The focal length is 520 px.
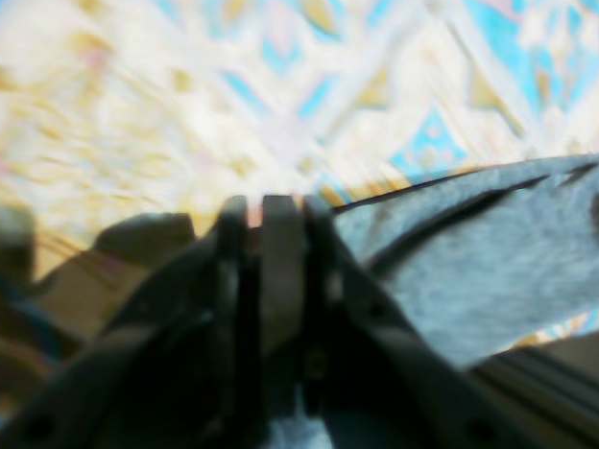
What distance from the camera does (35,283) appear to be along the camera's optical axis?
158 mm

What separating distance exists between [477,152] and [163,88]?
129 mm

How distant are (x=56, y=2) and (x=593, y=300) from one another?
0.255m

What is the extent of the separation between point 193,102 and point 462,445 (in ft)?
0.448

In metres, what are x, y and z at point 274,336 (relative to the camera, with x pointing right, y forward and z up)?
(-0.005, 0.098, -0.021)

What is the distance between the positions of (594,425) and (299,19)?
30.0 cm

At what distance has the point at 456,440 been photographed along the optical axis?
6.1 centimetres

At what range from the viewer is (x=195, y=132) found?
6.69 inches

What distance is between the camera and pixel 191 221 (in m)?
0.174

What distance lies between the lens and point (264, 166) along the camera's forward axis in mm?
183

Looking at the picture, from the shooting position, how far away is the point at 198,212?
17.4 cm

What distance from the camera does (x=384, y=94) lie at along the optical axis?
0.650 ft

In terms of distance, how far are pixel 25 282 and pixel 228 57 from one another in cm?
9.6

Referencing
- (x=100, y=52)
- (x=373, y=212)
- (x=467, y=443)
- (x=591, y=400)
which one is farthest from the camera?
(x=591, y=400)

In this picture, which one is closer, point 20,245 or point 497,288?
point 20,245

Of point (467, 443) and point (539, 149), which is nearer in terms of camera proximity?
point (467, 443)

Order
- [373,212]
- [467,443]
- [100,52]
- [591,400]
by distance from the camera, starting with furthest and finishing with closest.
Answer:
[591,400], [373,212], [100,52], [467,443]

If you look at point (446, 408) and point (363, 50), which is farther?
point (363, 50)

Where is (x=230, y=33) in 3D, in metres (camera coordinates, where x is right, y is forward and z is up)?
(-0.022, 0.170, 0.061)

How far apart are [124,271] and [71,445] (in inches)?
4.49

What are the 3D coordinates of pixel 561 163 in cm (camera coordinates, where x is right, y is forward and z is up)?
(11.5, 23.9, 2.6)

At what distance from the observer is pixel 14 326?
0.515 ft

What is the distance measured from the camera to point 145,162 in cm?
16.5
